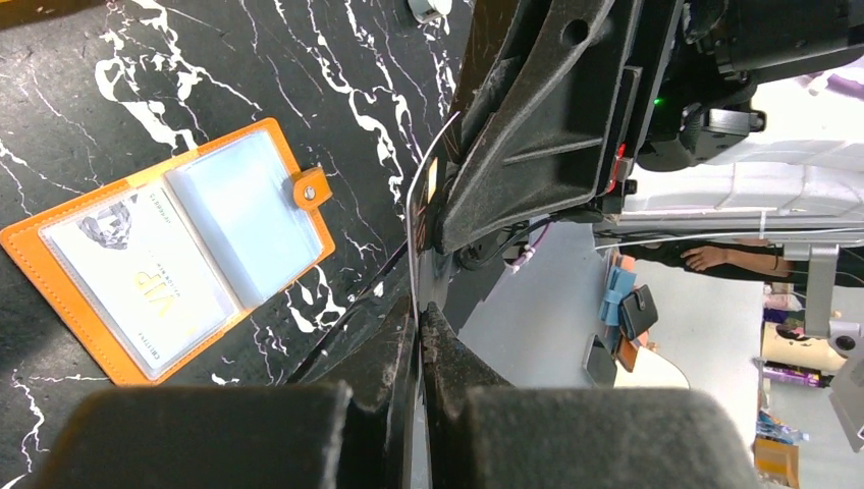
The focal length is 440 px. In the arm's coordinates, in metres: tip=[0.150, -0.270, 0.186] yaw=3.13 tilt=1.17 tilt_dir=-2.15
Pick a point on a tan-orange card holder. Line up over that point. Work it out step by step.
Tan-orange card holder: pixel (154, 260)
Spot straight below the gripper: (195, 281)
Offset right in the image ≈ -0.021 m
Offset up in the image ≈ 0.013 m
Image right, in the arm's axes = (cos(yaw), sin(yaw)) = (cos(3.13), sin(3.13)) = (-1.000, 0.012)
Image up, in the arm's axes = (-sin(yaw), cos(yaw)) = (-0.012, -1.000)
Move = offset right × image right + offset up × image up = -0.021 × (-1.000, 0.012) + 0.013 × (-0.012, -1.000) = (0.021, -0.013) m
New position = tip + move = (0.150, -0.270) + (0.021, -0.013) = (0.171, -0.283) m
Length of the move = √(0.021² + (-0.013)²) = 0.025 m
Lined up before moving (within 0.02 m)? 0.025 ≥ 0.02, so no
